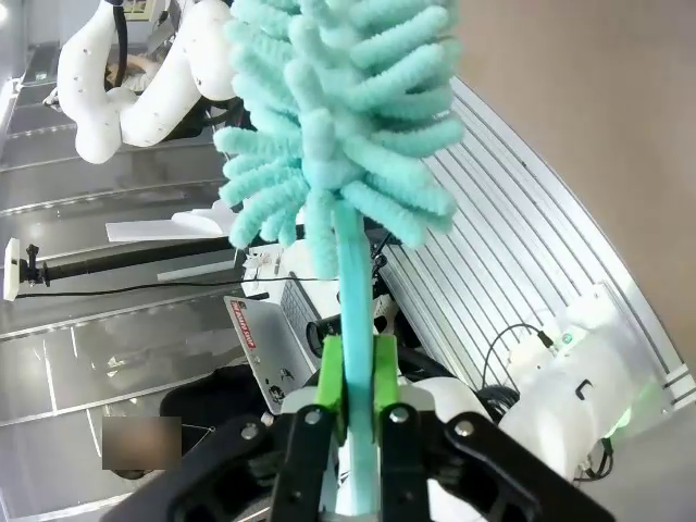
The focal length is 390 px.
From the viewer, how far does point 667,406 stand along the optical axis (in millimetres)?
409

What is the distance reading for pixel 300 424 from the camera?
0.099 metres

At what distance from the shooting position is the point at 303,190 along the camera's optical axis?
108 millimetres

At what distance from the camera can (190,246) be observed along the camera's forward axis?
50.0 cm

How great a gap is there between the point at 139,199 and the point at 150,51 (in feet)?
4.706

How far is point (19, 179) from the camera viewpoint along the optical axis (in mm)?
2716

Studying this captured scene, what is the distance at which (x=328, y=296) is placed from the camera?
37.27 inches

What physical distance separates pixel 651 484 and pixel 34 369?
317.7 centimetres

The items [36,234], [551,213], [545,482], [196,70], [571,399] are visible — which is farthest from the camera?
[36,234]

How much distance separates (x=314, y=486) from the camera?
7.9cm

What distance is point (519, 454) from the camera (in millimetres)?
83

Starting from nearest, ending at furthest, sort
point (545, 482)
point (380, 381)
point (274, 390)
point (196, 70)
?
point (545, 482) → point (380, 381) → point (196, 70) → point (274, 390)

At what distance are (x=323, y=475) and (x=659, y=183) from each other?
1.323 feet

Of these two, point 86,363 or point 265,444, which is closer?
point 265,444

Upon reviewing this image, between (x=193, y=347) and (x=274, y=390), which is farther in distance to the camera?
(x=193, y=347)

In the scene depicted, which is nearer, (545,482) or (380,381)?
(545,482)

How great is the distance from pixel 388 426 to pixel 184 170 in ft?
13.524

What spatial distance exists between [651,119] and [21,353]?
327.1 centimetres

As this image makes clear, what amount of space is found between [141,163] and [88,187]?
63.0 centimetres

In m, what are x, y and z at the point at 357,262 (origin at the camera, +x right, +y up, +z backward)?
(0.003, 0.002, -0.111)

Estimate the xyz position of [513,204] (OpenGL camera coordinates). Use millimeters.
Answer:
(274, 105, -605)

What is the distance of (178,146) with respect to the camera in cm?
384.7

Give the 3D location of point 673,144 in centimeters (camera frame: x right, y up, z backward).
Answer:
(31.7, 12.1, -27.2)
